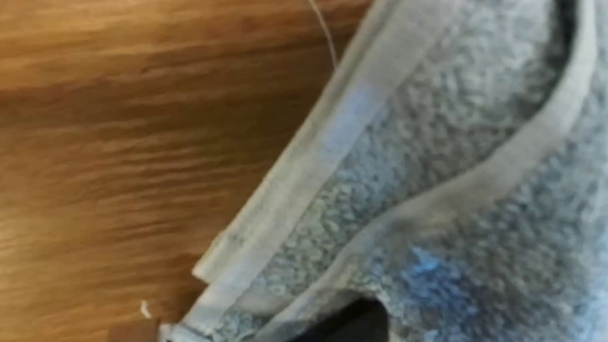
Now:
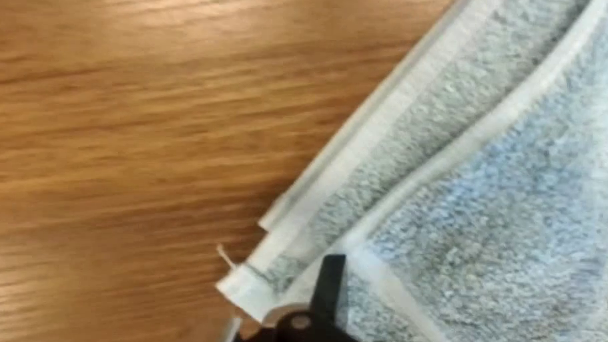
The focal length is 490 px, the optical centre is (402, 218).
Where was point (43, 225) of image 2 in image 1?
out of view
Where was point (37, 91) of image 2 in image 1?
out of view
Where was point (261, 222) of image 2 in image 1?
moved
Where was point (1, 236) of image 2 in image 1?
out of view
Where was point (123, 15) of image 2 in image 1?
out of view
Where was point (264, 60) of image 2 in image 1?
out of view
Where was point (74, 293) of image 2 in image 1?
out of view
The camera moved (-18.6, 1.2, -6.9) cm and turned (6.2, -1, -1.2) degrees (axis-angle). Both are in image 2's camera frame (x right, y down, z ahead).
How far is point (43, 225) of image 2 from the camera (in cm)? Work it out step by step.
Same point in image 1: out of view, so can't triangulate
Depth ~ 15.9 cm
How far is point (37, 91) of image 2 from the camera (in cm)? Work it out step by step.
Same point in image 1: out of view, so can't triangulate
Depth ~ 14.8 cm
